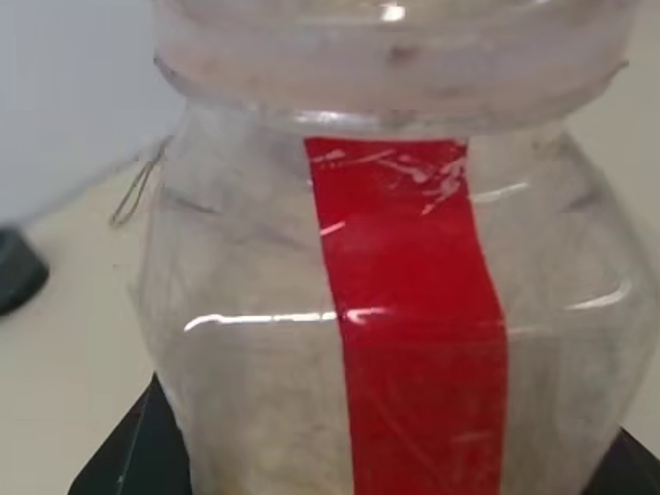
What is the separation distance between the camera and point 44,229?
44.7 centimetres

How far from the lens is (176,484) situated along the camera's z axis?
62 mm

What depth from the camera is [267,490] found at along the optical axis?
0.060m

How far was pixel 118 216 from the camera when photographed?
0.430 metres

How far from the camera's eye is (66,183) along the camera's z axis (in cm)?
44.8

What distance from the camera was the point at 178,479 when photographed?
0.062 metres

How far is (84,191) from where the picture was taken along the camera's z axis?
457 millimetres
